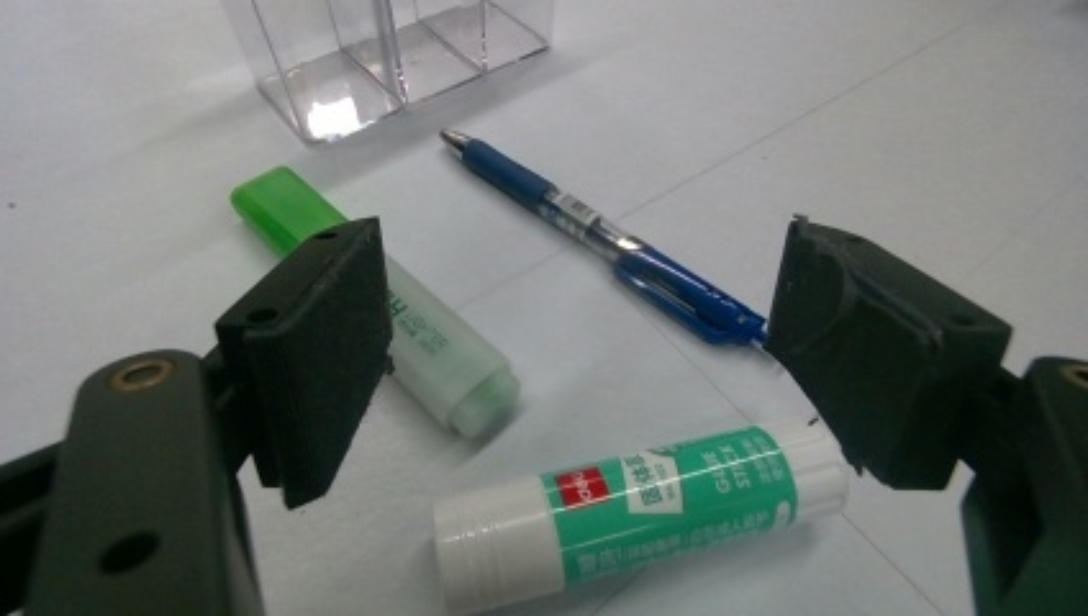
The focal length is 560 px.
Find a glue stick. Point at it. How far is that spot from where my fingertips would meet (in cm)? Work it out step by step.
Where the fingertips would meet: pixel (568, 283), depth ≈ 10.8 cm
Glue stick: pixel (558, 530), depth ≈ 12.1 cm
Forward = object depth − fingertip depth = 12.1 − 10.8 = 1.3 cm
Right of the fingertips ≈ -0.2 cm
Down from the fingertips ≈ 5.3 cm
Distance = √(forward² + right² + down²) = √(1.3² + (-0.2)² + 5.3²) = 5.5 cm
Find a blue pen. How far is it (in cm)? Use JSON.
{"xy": [722, 322], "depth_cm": 17.3}
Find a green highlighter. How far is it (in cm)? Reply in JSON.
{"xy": [450, 368], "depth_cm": 15.1}
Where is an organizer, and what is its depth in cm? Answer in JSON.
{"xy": [352, 57], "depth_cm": 20.8}
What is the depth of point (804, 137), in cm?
23.6
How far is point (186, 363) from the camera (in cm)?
7.2
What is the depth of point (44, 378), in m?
0.158
